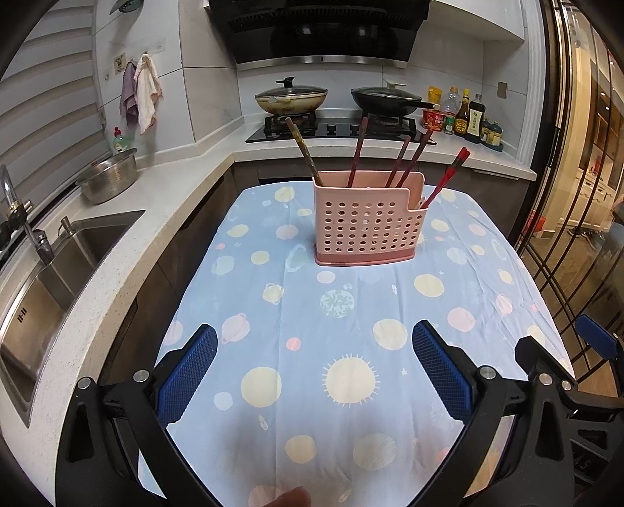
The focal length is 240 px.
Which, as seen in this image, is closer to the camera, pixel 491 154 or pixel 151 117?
pixel 151 117

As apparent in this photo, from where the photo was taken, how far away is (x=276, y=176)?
0.833 meters

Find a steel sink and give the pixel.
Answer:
(51, 281)

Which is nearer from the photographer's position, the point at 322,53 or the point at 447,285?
the point at 447,285

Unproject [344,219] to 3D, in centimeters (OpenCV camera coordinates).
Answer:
(4.7, -4.9, 34.7)

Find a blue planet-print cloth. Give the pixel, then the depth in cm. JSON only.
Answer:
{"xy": [343, 351], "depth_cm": 28.9}

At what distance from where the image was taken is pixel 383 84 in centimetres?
102.5

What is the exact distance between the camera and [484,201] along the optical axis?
0.835 metres

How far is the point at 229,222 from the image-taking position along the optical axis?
515 millimetres

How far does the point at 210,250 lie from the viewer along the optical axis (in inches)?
17.68

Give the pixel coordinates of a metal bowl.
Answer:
(109,179)

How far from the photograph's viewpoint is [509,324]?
0.284 meters

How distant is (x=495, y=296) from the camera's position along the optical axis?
0.329m

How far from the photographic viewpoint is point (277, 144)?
0.776 metres

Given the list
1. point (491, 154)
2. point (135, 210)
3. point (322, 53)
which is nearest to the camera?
point (135, 210)

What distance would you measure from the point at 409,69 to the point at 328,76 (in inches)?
17.83

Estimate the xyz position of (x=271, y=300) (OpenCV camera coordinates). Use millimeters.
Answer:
(-62, 71, 352)

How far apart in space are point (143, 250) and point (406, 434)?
49.5 cm

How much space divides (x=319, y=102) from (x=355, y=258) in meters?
0.803

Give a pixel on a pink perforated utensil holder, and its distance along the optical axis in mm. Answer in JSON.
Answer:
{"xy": [369, 222], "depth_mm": 351}

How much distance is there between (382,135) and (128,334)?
1.009 meters
